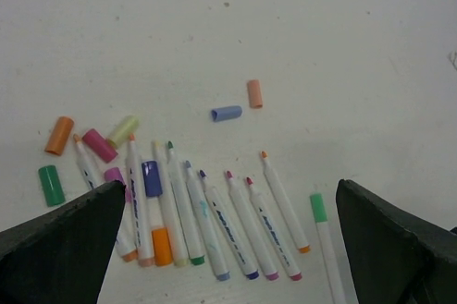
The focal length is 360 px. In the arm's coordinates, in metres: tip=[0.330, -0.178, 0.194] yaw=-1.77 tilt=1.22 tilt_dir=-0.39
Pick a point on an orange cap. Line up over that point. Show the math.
Orange cap: at (58, 138)
Going straight down, the gripper lands at: (143, 218)
Gap right in the image ≈ -0.072 m
Gap up in the image ≈ 0.060 m
Image right, in the arm's axes = (cos(yaw), sin(yaw)) = (cos(-1.77), sin(-1.77)) = (-0.198, -0.980)
Image up, in the arm's axes = (-sin(yaw), cos(yaw)) = (0.980, -0.198)
Move = gap right * image right + gap up * image up = -0.072 * (-0.198, -0.980) + 0.060 * (0.980, -0.198) = (0.073, 0.059) m
Target = tip + move = (0.330, -0.178) + (0.073, 0.059) = (0.403, -0.119) m
Distance to move = sqrt(0.073^2 + 0.059^2) = 0.094 m
Lined up before moving (within 0.02 m)? 0.094 >= 0.02, so no
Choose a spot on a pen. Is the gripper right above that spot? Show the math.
Pen: at (247, 266)
Going straight down, the gripper lands at: (143, 218)
Gap right in the image ≈ 0.098 m
Gap up in the image ≈ -0.038 m
Image right, in the arm's axes = (cos(yaw), sin(yaw)) = (cos(-1.77), sin(-1.77)) = (-0.198, -0.980)
Image up, in the arm's axes = (-sin(yaw), cos(yaw)) = (0.980, -0.198)
Move = gap right * image right + gap up * image up = 0.098 * (-0.198, -0.980) + (-0.038) * (0.980, -0.198) = (-0.057, -0.089) m
Target = tip + move = (0.330, -0.178) + (-0.057, -0.089) = (0.273, -0.267) m
Distance to move = sqrt((-0.057)^2 + (-0.089)^2) = 0.106 m
Lined up (within 0.02 m)? 0.106 >= 0.02, so no
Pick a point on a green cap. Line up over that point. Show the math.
Green cap: at (317, 202)
Going straight down, the gripper lands at: (143, 218)
Gap right in the image ≈ 0.188 m
Gap up in the image ≈ 0.025 m
Image right, in the arm's axes = (cos(yaw), sin(yaw)) = (cos(-1.77), sin(-1.77)) = (-0.198, -0.980)
Image up, in the arm's axes = (-sin(yaw), cos(yaw)) = (0.980, -0.198)
Move = gap right * image right + gap up * image up = 0.188 * (-0.198, -0.980) + 0.025 * (0.980, -0.198) = (-0.013, -0.189) m
Target = tip + move = (0.330, -0.178) + (-0.013, -0.189) = (0.317, -0.367) m
Distance to move = sqrt((-0.013)^2 + (-0.189)^2) = 0.189 m
Lined up before moving (within 0.02 m)? 0.189 >= 0.02, so no
